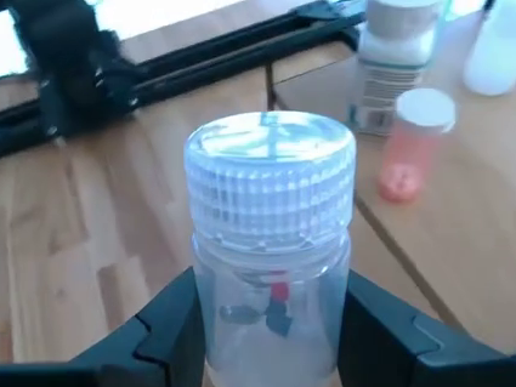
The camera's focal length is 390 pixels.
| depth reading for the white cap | 3 inches |
